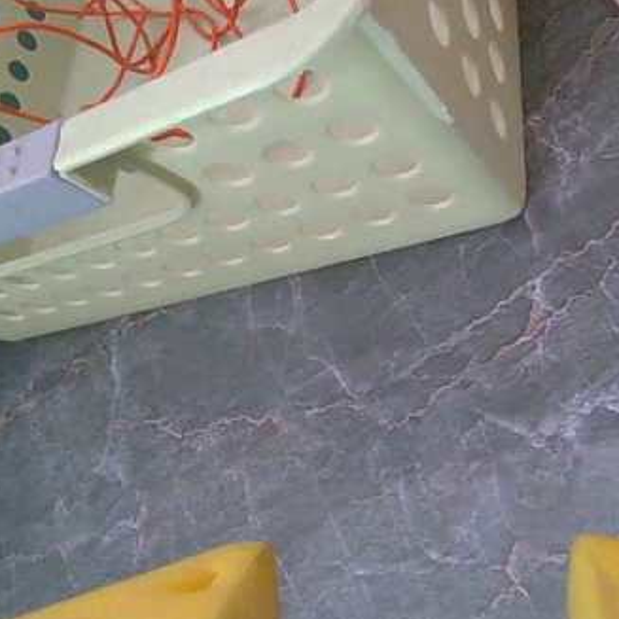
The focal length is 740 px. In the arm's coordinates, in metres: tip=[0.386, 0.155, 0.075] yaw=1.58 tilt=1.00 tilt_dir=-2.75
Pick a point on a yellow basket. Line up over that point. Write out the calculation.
Yellow basket: at (394, 152)
Where the gripper would land: (574, 595)
Error right in the picture ≈ -0.013 m
Error up in the picture ≈ 0.077 m
Picture right, in the arm's axes = (cos(yaw), sin(yaw)) = (cos(1.58), sin(1.58)) = (-0.009, 1.000)
Picture up, in the arm's axes = (-sin(yaw), cos(yaw)) = (-1.000, -0.009)
Move = error right · picture right + error up · picture up = -0.013 · (-0.009, 1.000) + 0.077 · (-1.000, -0.009) = (-0.077, -0.014) m
Target = tip + move = (0.386, 0.155) + (-0.077, -0.014) = (0.309, 0.141) m
Distance to move = √((-0.077)² + (-0.014)²) = 0.078 m
Lined up before moving (within 0.02 m)? 0.078 ≥ 0.02, so no
